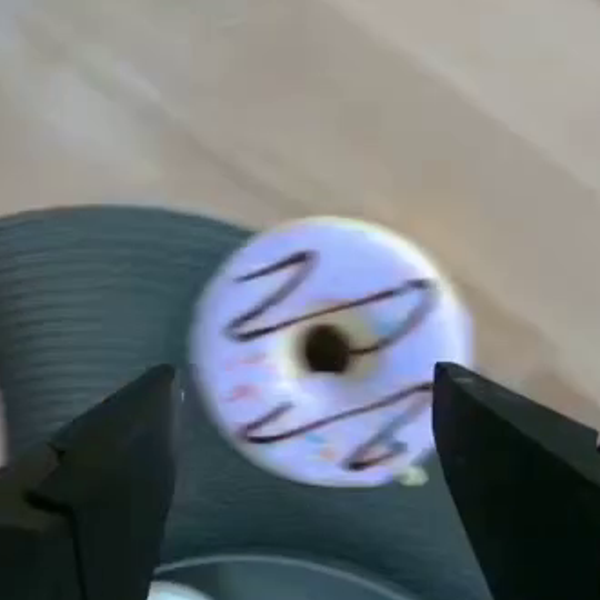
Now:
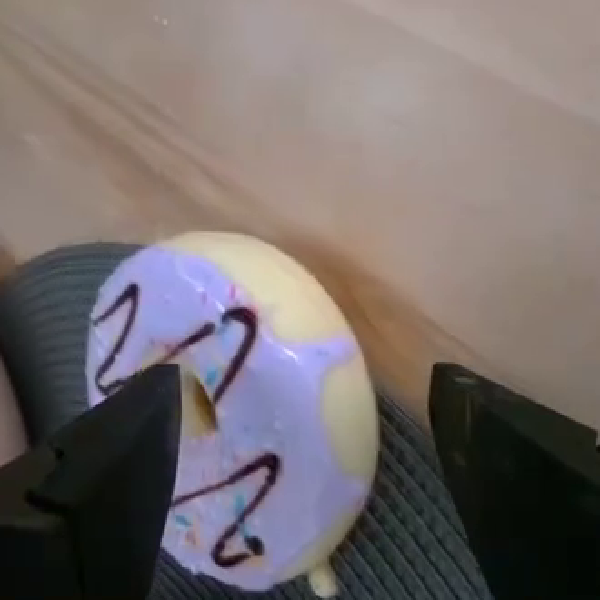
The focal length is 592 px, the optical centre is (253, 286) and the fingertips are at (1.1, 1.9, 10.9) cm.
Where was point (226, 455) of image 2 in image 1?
[384, 383]
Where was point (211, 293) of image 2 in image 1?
[397, 265]
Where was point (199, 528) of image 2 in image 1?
[336, 443]
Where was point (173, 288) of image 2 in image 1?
[360, 257]
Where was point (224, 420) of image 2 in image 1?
[390, 358]
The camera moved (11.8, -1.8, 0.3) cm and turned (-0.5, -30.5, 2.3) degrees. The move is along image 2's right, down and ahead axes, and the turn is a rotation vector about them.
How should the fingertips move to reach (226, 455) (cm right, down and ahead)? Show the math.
Match in image 1: (384, 383)
Lens distortion: small
Corrected for the turn = (384, 383) rotated by (0.5, 30.5, -2.3) degrees = (810, 394)
Disparity in x = 810 - 226 = 584 px
Pixels from centre = 810 - 253 = 557 px
Depth = (focal length * move right - pixels from centre * move ahead) / disparity = (592 * 11.8 - 557 * 0.3) / 584 = (6985.6 - 167.1) / 584 = 6818.5 / 584 = 11.7 cm
Right of the camera = (x - centre x) * depth / focal length = (226 - 253) * 11.7 / 592 = -0.5 cm
Down from the camera = (y - centre y) * depth / focal length = (455 - 286) * 11.7 / 592 = 3.3 cm
Offset = (right, down, depth) - fingertips = (-0.5, 3.3, 11.7) - (1.1, 1.9, 10.9) = (-1.6, 1.4, 0.8) cm
Between the fingers? maybe
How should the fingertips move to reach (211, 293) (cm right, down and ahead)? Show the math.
Match in image 1: (397, 265)
Lens distortion: small
Corrected for the turn = (397, 265) rotated by (0.5, 30.5, -2.3) degrees = (827, 236)
Disparity in x = 827 - 211 = 616 px
Pixels from centre = 827 - 253 = 574 px
Depth = (focal length * move right - pixels from centre * move ahead) / disparity = (592 * 11.8 - 574 * 0.3) / 616 = (6985.6 - 172.2) / 616 = 6813.4 / 616 = 11.1 cm
Right of the camera = (x - centre x) * depth / focal length = (211 - 253) * 11.1 / 592 = -0.8 cm
Down from the camera = (y - centre y) * depth / focal length = (293 - 286) * 11.1 / 592 = 0.1 cm
Offset = (right, down, depth) - fingertips = (-0.8, 0.1, 11.1) - (1.1, 1.9, 10.9) = (-1.9, -1.8, 0.2) cm
Between the fingers? maybe
